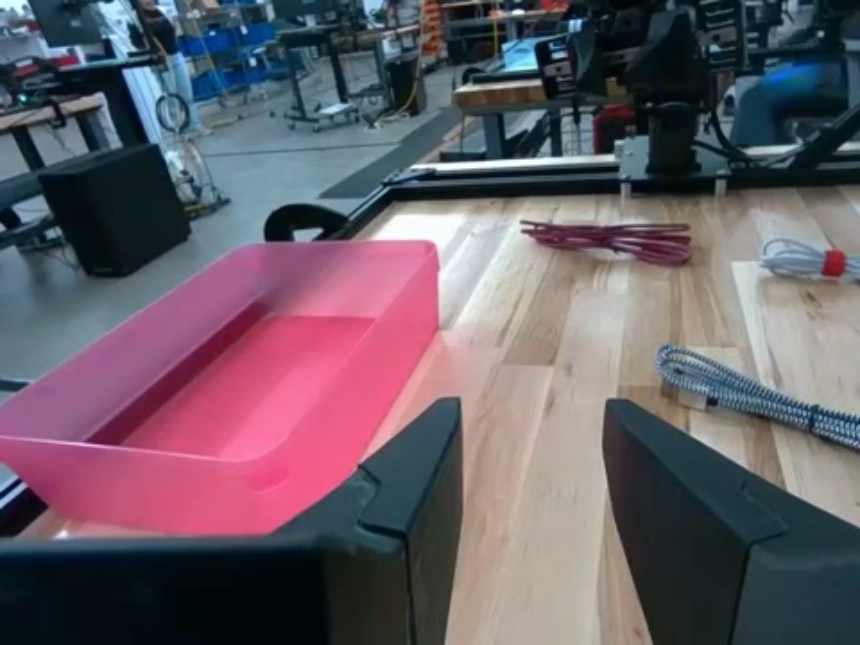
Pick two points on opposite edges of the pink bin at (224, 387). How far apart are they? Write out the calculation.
Physical span ≈ 27.4 cm
Opposite edges: (61, 516), (437, 267)
Span in the image = √((437 - 61)² + (516 - 267)²) = 451 px
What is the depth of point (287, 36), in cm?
452.6
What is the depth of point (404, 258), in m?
0.46
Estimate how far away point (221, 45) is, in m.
4.41
